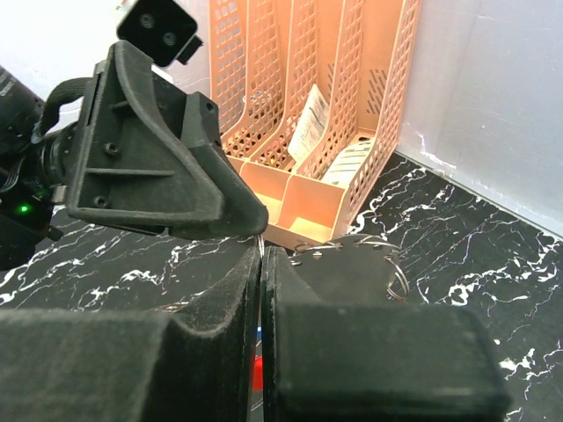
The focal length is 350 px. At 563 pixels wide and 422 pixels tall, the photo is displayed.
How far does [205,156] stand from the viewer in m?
0.21

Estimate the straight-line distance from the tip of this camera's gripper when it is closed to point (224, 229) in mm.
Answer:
46

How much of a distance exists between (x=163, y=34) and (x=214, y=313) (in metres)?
0.22

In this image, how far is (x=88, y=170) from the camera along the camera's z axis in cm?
17.3

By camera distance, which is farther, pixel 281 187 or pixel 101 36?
pixel 101 36

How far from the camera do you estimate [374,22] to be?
54.1 cm

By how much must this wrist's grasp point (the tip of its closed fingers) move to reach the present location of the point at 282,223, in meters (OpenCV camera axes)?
(0.009, -0.003, 0.358)

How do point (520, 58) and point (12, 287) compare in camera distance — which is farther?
point (12, 287)

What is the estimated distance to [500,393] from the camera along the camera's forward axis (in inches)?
1.13

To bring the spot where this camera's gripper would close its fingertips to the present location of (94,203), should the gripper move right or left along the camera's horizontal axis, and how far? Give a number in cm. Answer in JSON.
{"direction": "left", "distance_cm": 8.7}

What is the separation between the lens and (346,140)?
647mm

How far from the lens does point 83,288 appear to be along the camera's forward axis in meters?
0.50

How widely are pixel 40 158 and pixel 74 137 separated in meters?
0.03

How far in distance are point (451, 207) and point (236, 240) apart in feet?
1.11

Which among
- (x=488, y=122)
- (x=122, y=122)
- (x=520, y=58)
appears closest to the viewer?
(x=122, y=122)

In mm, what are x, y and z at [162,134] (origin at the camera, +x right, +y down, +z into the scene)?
(-59, -40, 171)

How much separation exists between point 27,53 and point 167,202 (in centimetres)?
54.9

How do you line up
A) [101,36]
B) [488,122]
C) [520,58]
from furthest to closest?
1. [101,36]
2. [488,122]
3. [520,58]

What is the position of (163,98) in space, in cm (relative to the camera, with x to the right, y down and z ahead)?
(-7.5, -7.3, 21.6)

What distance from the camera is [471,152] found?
0.55 metres

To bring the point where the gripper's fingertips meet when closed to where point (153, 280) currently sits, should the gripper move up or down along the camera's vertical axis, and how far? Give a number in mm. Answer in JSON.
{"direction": "down", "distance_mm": 79}

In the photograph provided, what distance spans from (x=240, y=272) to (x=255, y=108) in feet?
1.90

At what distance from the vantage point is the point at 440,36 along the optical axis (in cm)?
51.4

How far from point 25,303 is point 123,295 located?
5.77 inches

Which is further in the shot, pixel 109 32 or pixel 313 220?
pixel 109 32

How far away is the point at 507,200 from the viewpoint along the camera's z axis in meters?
0.53

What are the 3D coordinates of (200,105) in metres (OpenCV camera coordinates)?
(-0.055, -0.073, 0.231)
